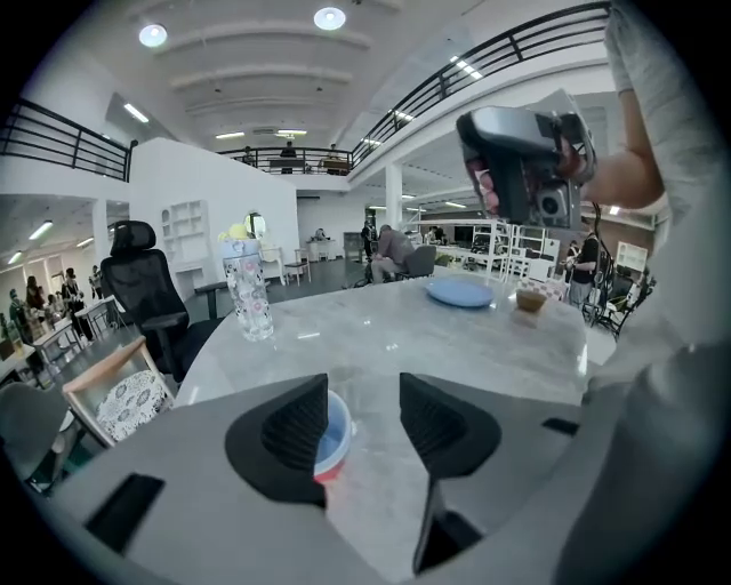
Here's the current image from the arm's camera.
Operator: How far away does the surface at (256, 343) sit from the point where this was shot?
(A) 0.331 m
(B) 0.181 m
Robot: A
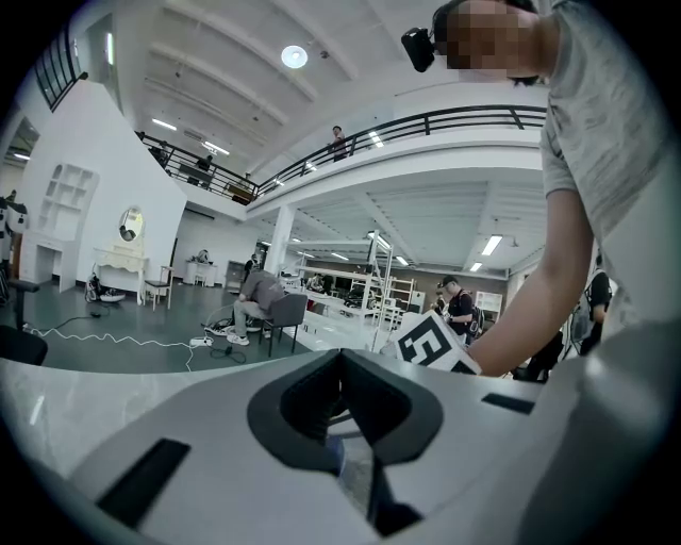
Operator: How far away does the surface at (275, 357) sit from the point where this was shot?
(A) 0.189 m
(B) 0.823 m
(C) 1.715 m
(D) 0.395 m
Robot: C
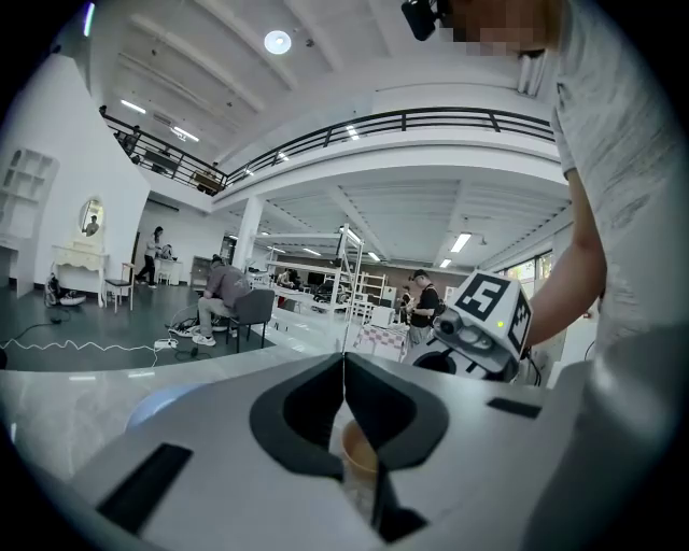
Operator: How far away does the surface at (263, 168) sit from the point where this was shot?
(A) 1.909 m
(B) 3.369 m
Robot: B
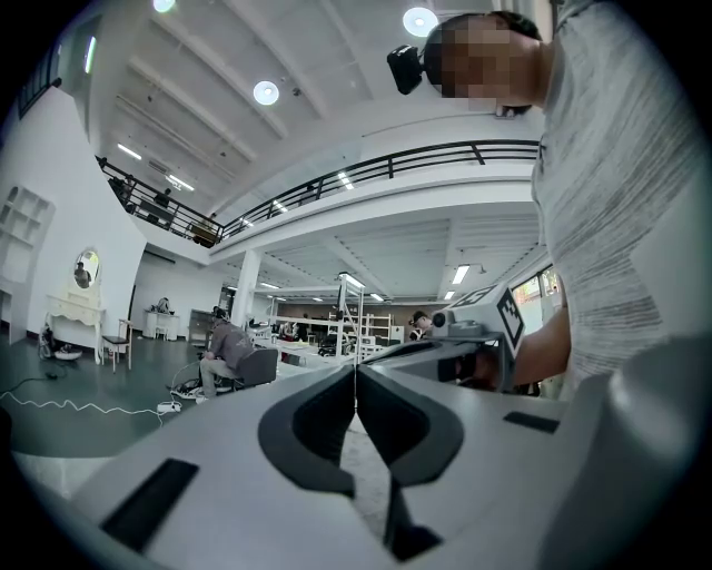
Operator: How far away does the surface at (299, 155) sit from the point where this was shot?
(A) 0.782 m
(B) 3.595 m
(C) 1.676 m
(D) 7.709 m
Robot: B
